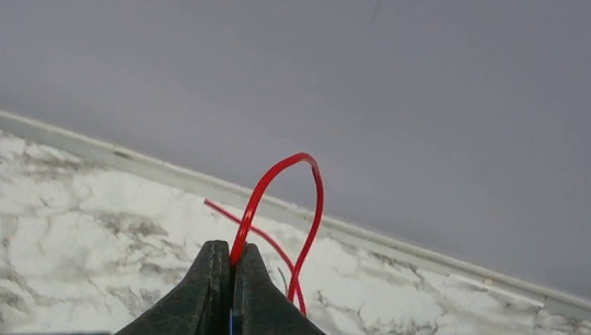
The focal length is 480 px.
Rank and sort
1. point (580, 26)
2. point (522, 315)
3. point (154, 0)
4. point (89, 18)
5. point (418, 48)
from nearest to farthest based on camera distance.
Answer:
point (580, 26) < point (418, 48) < point (154, 0) < point (89, 18) < point (522, 315)

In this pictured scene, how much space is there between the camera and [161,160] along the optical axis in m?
0.67

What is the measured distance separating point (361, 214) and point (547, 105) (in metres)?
0.26

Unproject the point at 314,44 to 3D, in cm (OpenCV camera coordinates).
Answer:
(1.7, -11.4, 45.2)

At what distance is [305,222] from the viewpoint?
64.5 cm

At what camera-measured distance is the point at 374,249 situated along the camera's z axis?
0.64 metres

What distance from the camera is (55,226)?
587 millimetres

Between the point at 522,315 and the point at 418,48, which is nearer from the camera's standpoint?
the point at 418,48

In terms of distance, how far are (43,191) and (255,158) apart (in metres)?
0.29

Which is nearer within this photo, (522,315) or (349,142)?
(349,142)

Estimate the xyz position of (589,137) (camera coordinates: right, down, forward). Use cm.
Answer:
(26.3, -2.6, 45.2)

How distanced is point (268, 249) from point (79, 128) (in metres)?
0.33

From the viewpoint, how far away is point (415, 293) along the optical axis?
0.60m

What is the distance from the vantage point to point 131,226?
1.978 ft

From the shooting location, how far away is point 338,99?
494 mm

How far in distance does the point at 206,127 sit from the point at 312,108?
5.84 inches

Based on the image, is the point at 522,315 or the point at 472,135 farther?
the point at 522,315

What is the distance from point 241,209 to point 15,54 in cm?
35.3

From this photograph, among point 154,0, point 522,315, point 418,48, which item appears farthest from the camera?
point 522,315

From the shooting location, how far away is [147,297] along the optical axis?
1.799ft

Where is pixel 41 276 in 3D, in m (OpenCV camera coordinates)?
(-0.309, 0.132, 0.543)

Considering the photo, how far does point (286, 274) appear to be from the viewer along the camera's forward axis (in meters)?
0.59

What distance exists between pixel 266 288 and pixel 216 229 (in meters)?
0.53
